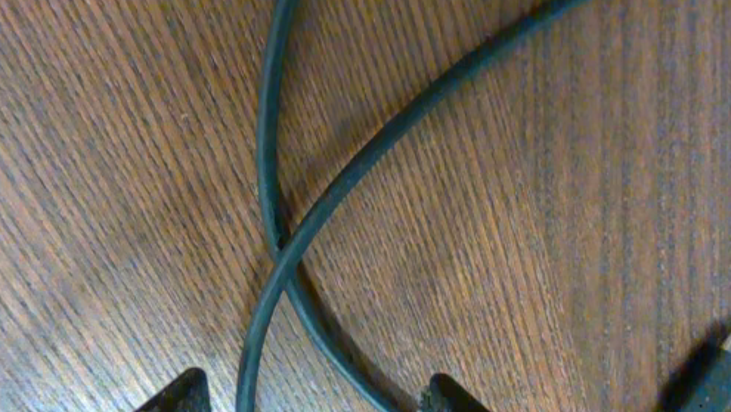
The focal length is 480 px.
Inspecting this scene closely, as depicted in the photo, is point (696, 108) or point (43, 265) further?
point (696, 108)

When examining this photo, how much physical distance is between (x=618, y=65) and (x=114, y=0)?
0.105m

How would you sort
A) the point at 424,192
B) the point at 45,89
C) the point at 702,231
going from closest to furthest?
the point at 45,89, the point at 424,192, the point at 702,231

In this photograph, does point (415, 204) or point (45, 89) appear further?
point (415, 204)

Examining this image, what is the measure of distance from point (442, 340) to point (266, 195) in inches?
2.22

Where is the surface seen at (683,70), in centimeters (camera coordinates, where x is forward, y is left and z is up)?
(11.6, -7.2, 3.1)

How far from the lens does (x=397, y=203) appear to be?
0.107m

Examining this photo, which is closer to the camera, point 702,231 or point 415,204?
point 415,204

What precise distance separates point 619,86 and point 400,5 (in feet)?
0.178

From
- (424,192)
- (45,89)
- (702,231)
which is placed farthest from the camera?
(702,231)

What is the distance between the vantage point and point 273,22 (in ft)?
0.301

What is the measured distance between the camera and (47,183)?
0.293 feet

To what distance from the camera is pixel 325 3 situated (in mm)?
94

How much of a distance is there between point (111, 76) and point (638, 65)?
0.368 feet

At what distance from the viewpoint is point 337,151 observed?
0.102 m

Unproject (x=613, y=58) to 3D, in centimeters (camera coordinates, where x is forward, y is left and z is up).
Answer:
(11.1, -5.5, 3.3)

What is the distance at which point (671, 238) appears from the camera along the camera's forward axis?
0.417 feet

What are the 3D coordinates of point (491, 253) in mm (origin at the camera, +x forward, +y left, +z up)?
(116, -29, -11)

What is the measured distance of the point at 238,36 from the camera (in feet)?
0.301

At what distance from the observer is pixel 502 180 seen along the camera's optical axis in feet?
0.368

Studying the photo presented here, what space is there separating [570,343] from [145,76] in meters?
0.120

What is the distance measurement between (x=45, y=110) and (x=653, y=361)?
6.31 inches

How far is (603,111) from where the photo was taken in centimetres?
11.4
